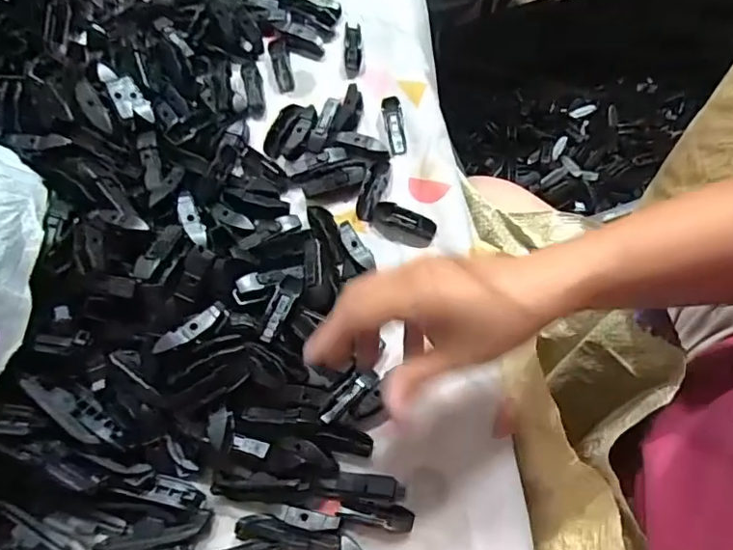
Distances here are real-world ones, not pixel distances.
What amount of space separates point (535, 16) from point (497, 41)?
0.237 ft

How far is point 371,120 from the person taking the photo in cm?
49.9

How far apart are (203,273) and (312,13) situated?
0.286 m

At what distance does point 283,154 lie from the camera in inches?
18.98

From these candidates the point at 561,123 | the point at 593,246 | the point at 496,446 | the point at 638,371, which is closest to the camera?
the point at 593,246

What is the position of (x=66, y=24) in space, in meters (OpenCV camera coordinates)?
(-0.280, -0.234, 0.577)

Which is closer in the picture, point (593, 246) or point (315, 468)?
point (593, 246)

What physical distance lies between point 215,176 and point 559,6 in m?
0.717

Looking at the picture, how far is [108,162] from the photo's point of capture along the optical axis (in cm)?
44.6

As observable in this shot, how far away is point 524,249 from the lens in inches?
20.28

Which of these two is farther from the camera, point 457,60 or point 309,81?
point 457,60

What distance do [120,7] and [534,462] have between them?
1.879 feet

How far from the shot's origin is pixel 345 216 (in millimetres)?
458

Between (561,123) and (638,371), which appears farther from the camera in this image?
(561,123)

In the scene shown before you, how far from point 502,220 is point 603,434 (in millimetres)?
232

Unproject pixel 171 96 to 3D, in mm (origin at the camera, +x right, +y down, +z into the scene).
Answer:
(-163, -149, 501)

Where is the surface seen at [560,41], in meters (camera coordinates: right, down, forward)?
(0.347, -0.410, 0.958)

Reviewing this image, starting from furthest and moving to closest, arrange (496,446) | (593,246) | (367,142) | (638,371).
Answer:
(367,142) > (638,371) > (496,446) > (593,246)

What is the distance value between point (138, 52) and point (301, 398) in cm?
32.7

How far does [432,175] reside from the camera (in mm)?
463

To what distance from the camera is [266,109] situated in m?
0.509

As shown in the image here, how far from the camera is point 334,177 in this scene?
46.1cm

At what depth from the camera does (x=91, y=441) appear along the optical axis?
373 millimetres
